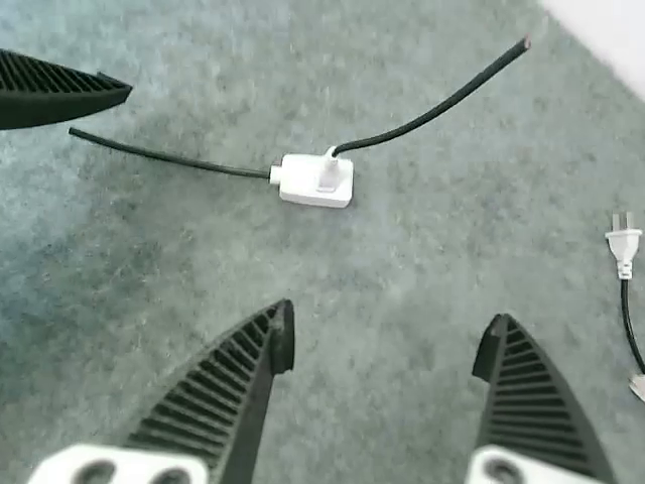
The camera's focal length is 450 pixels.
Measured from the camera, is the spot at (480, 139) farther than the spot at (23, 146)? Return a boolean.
true
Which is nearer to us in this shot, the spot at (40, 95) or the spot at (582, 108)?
spot at (40, 95)
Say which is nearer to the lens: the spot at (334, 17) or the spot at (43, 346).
spot at (43, 346)
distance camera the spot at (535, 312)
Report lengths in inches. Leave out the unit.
13.3
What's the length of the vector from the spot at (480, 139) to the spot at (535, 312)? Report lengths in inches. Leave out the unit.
5.7
